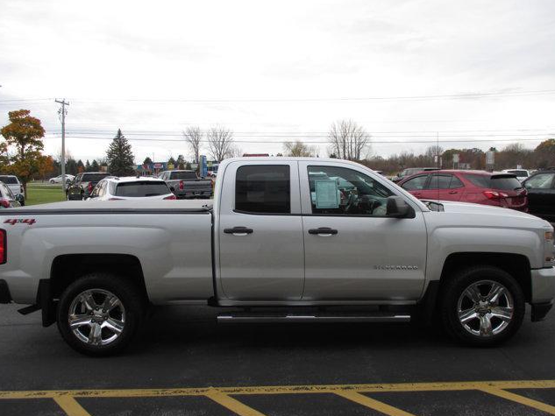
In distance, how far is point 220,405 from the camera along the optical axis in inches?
142

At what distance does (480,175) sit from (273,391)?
914 cm

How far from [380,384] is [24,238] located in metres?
3.46

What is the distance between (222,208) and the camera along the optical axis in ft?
15.0

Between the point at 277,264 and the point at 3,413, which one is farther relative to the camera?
the point at 277,264

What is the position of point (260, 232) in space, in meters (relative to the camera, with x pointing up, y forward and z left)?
(-0.23, 4.48, 0.16)

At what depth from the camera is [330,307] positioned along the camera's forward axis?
468 cm

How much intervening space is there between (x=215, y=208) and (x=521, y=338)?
11.3ft

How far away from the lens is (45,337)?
5204mm

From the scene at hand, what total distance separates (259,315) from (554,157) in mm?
77040

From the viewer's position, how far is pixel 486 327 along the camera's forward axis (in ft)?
15.3

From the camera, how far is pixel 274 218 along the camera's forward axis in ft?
14.9

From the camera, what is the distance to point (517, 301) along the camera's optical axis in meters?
4.60

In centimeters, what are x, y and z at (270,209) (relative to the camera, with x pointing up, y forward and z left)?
(-2, 463, 7)

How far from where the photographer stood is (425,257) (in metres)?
4.53

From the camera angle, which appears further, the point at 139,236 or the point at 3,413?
the point at 139,236

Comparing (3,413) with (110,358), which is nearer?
(3,413)

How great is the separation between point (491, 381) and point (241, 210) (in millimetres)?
2635

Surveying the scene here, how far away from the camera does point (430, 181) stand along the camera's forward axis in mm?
12239

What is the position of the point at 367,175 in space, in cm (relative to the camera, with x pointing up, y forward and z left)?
(32, 476, -90)

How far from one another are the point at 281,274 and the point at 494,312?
2120mm
